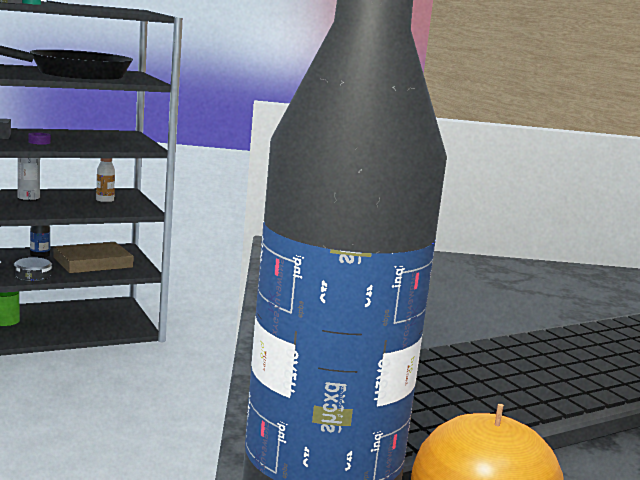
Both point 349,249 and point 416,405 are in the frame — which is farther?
point 416,405

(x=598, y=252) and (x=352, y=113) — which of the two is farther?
(x=598, y=252)

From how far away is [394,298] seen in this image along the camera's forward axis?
35.4 cm

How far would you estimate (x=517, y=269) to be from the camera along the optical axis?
869mm

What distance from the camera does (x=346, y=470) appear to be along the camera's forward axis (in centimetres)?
37.1

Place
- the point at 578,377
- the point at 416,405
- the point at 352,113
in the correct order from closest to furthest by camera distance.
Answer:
the point at 352,113
the point at 416,405
the point at 578,377

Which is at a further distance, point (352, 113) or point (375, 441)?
point (375, 441)

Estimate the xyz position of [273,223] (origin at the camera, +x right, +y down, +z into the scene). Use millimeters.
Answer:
(-19, -7, 360)

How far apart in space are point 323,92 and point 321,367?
0.370 feet

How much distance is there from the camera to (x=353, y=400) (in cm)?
36.2

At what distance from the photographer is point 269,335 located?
369 millimetres

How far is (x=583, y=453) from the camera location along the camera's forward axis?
51.4 centimetres

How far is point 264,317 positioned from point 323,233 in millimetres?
53

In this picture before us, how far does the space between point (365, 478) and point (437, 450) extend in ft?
0.124

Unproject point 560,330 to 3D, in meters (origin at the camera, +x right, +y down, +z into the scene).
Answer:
(0.185, 0.070, 0.663)

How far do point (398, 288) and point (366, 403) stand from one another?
0.170 ft

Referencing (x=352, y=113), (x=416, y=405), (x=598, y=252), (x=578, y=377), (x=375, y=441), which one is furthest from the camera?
(x=598, y=252)

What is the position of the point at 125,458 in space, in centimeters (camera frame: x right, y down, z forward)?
(-37.3, 41.9, 165.1)

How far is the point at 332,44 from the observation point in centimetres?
34.6

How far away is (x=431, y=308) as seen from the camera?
73.3 centimetres

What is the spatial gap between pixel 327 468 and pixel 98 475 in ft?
4.356

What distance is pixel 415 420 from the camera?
49.6 cm

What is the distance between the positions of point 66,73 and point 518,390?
1666 mm
